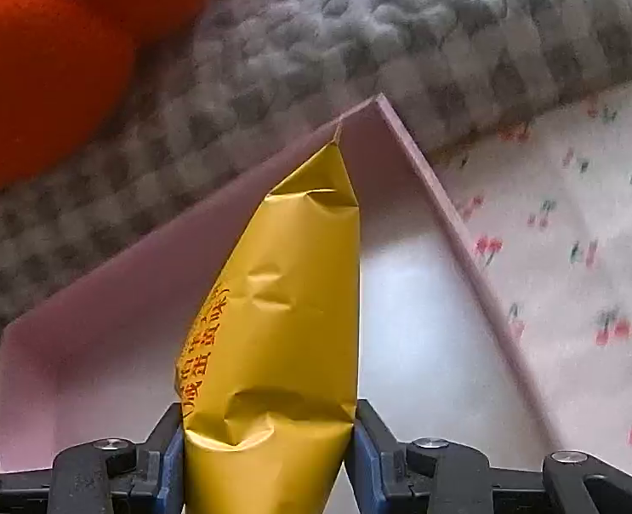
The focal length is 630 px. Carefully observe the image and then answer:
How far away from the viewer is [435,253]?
0.930 feet

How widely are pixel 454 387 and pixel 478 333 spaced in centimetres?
2.5

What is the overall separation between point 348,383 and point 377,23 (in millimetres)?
232

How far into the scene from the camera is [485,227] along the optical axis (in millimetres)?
282

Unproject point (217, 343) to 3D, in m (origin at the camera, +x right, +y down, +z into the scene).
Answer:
(-0.019, 0.017, 0.121)

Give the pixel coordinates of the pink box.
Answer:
(448, 222)

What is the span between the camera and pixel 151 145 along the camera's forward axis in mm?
348

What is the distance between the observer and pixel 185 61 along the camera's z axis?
13.94 inches

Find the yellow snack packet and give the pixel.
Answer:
[278, 341]

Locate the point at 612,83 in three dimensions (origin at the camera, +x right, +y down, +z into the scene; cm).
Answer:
(14.9, -8.6, 28.6)

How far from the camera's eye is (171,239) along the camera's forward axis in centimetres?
31.7

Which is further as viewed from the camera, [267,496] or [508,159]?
[508,159]

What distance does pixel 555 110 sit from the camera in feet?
0.956

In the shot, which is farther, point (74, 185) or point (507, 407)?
point (74, 185)

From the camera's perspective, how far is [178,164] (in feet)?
1.128

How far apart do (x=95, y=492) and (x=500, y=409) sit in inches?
7.19

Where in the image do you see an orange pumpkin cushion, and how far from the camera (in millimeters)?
(65, 18), 287 millimeters

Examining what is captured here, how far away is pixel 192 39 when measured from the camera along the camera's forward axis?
361 mm

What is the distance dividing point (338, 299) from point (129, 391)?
232 millimetres

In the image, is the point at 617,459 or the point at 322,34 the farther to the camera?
the point at 322,34
